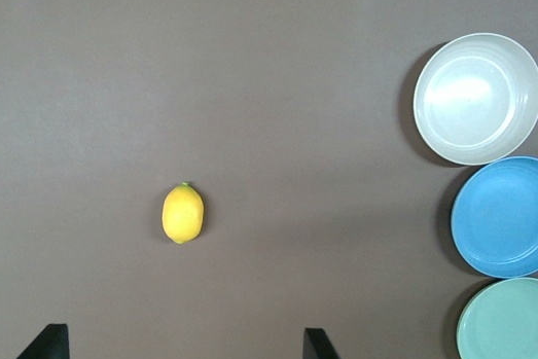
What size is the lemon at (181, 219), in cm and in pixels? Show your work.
Actual size ≈ 9.1 cm
Edge pixels: (179, 243), (186, 183)
Size in pixels = √((186 − 179)² + (243 − 183)²) = 60 px
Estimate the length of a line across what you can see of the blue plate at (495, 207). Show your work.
Actual size ≈ 18.6 cm
Edge pixels: (494, 162), (494, 276)
Size in pixels = 276 − 162 = 114 px
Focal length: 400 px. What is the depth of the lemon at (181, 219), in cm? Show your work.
Depth = focal length × actual size ÷ size in pixels = 400 × 9.1 ÷ 60 = 60.7 cm
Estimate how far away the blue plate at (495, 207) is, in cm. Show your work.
Depth = focal length × actual size ÷ size in pixels = 400 × 18.6 ÷ 114 = 65.3 cm
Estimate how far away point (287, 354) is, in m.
0.675
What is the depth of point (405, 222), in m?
0.649
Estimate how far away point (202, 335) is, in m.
0.669
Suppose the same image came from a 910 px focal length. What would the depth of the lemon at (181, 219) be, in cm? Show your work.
Depth = focal length × actual size ÷ size in pixels = 910 × 9.1 ÷ 60 = 138.0 cm
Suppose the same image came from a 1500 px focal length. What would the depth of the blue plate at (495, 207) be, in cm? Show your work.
Depth = focal length × actual size ÷ size in pixels = 1500 × 18.6 ÷ 114 = 244.7 cm
